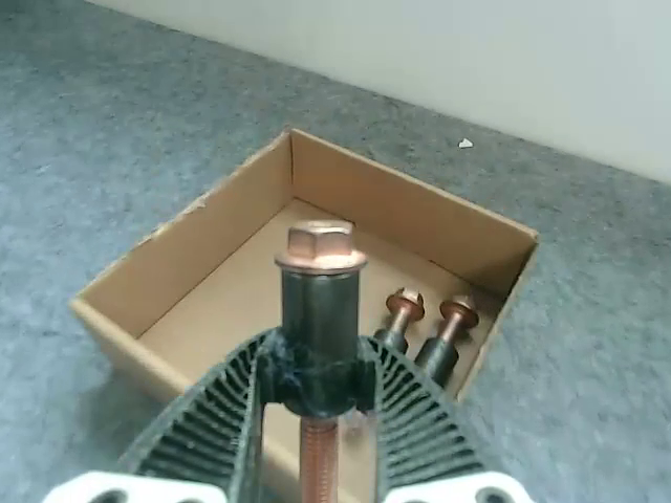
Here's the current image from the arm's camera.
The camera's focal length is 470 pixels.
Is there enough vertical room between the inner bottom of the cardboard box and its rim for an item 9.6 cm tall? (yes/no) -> No.
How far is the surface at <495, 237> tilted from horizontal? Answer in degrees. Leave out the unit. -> 88
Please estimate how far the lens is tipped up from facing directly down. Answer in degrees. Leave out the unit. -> 42
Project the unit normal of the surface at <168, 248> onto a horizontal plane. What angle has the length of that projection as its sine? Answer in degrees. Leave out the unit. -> 87
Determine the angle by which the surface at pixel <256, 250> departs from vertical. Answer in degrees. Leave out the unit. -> 88
